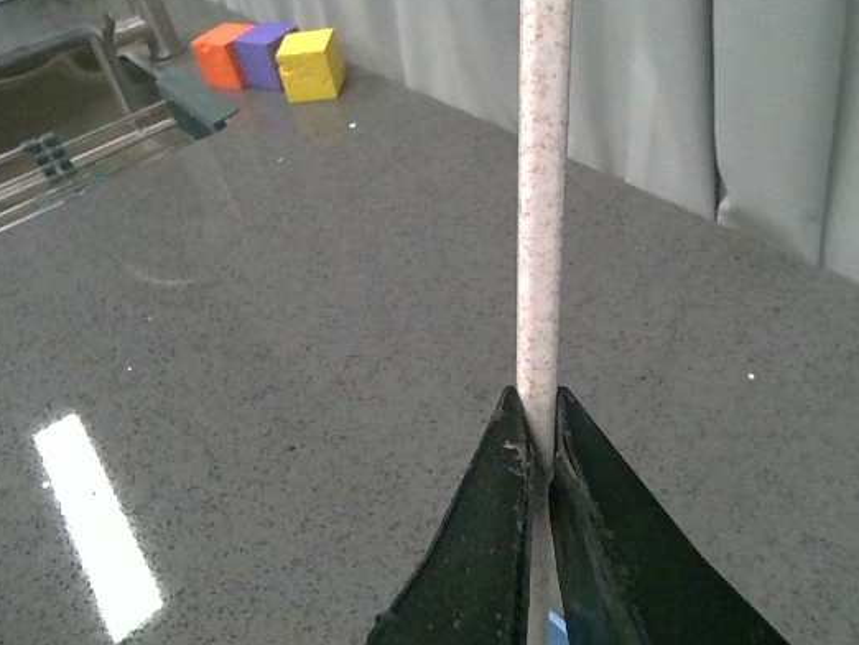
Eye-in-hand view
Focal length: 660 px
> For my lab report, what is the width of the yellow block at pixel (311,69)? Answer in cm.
7.4
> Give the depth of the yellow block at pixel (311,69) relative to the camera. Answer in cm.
74.8
